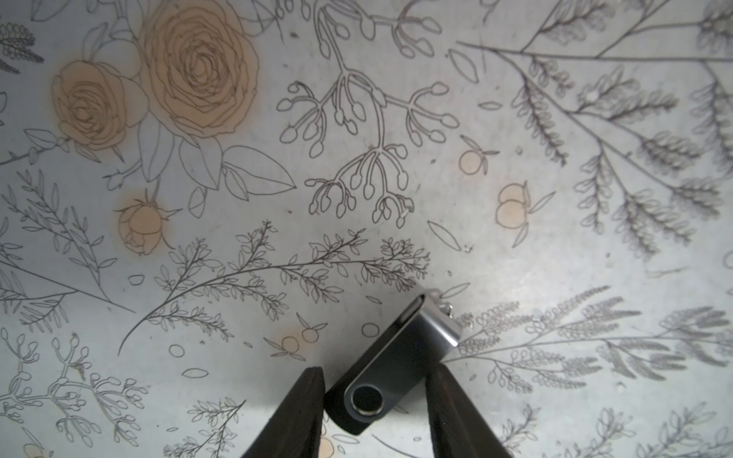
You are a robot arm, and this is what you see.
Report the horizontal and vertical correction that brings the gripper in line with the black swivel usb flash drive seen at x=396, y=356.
0.8 centimeters to the right / 1.5 centimeters up

